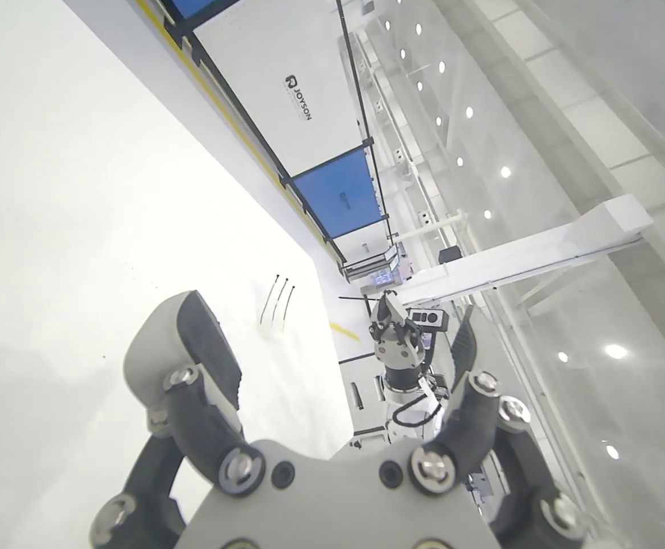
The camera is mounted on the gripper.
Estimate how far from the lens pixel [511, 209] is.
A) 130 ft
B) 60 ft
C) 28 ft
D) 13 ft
D
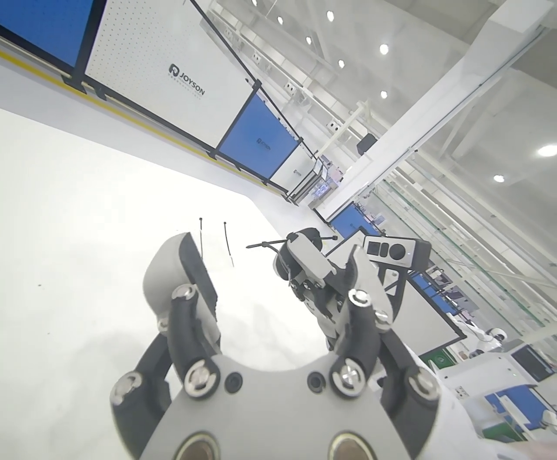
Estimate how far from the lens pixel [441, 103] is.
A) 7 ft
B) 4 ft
A
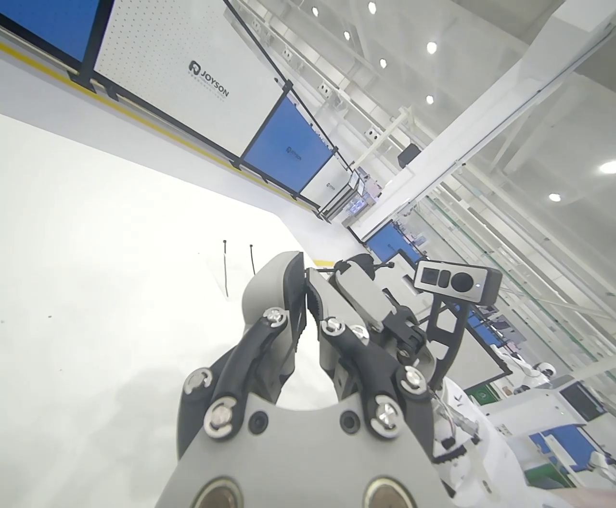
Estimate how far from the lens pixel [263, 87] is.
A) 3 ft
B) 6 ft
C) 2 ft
B
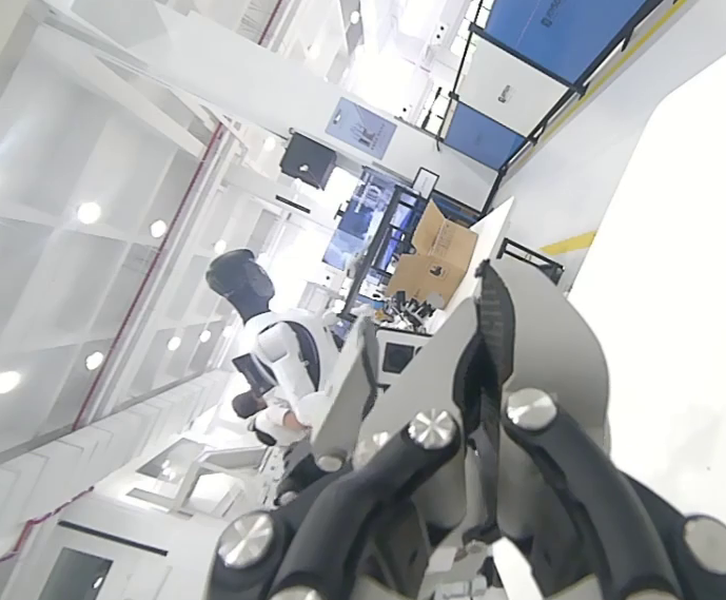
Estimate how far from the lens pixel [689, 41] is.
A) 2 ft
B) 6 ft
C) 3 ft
B
